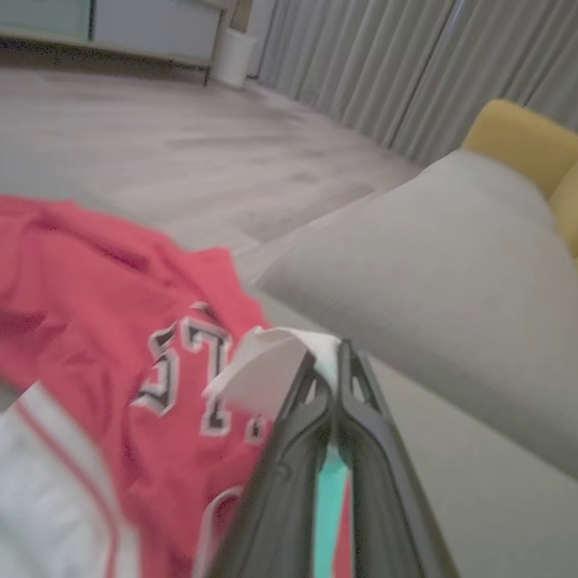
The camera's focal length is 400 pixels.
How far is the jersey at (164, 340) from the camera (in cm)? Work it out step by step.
Actual size ≈ 15.7 cm
Opposite edges: (23, 393), (258, 306)
Size in the image = √((258 - 23)² + (393 - 306)²) = 251 px
Depth = focal length · actual size / size in the image = 400 · 15.7 / 251 = 25.0 cm
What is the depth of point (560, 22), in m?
2.656
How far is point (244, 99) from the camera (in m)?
2.838
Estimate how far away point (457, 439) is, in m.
0.315
